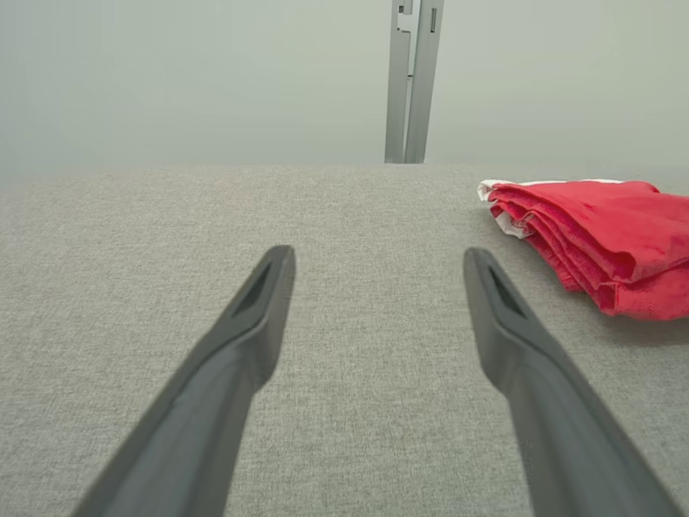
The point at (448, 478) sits 19.3 centimetres from the camera.
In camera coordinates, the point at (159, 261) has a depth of 31.4 centimetres.
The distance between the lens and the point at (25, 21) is 63.5 centimetres.
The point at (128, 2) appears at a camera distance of 62.6 centimetres.
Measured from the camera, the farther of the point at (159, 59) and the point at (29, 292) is the point at (159, 59).
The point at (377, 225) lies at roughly 34.9 centimetres from the camera.
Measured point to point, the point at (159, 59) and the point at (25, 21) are 20.1 centimetres apart.
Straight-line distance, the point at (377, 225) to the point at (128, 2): 57.7 centimetres.
